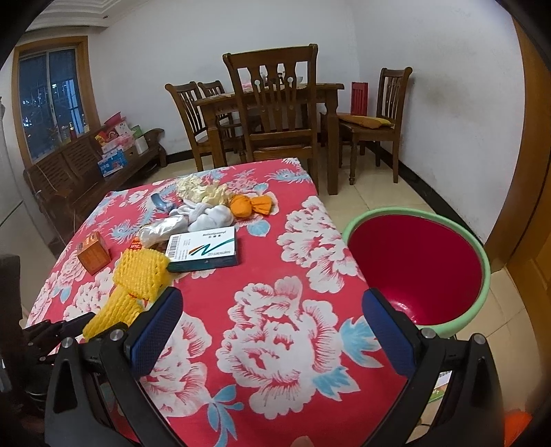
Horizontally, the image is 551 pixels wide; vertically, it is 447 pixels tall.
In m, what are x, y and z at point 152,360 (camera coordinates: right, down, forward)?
(-0.051, 0.056, 0.065)

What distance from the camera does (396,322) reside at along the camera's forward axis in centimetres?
7.1

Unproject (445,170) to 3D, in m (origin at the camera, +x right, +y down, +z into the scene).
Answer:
(1.065, -0.356, 0.955)

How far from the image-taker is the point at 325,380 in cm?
13.0

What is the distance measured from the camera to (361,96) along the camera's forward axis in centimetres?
164.2

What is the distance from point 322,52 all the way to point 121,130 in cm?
253.2

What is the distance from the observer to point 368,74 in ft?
5.30

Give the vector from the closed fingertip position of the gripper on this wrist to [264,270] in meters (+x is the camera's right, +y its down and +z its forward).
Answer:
(-0.011, 0.011, 0.102)

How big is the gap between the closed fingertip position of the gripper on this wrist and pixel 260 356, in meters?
0.08

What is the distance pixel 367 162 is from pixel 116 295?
206.8 cm

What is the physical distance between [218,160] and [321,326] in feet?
4.07

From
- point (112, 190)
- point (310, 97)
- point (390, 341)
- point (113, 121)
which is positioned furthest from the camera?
point (113, 121)

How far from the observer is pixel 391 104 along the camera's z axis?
1.24m

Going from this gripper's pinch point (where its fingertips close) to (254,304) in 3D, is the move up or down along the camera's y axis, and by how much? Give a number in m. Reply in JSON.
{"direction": "down", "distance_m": 0.039}

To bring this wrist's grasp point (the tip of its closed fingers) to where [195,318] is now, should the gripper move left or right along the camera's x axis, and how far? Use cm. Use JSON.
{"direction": "left", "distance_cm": 7.9}

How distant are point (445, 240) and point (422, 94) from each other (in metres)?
1.34

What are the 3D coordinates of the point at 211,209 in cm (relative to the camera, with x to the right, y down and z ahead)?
(-8.7, -2.5, 28.5)

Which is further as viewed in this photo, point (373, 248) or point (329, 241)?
point (373, 248)

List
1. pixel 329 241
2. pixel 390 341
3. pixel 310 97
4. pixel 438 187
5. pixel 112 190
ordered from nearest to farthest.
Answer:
pixel 390 341 < pixel 329 241 < pixel 310 97 < pixel 438 187 < pixel 112 190

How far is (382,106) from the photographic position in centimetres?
137.7

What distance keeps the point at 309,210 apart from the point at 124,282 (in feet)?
0.91

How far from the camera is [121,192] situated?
0.50 meters

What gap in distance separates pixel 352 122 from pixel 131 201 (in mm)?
1514

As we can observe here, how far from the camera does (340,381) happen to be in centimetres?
12.7

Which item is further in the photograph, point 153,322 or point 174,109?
point 174,109

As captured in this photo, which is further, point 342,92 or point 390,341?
point 342,92

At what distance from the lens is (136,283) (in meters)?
0.20
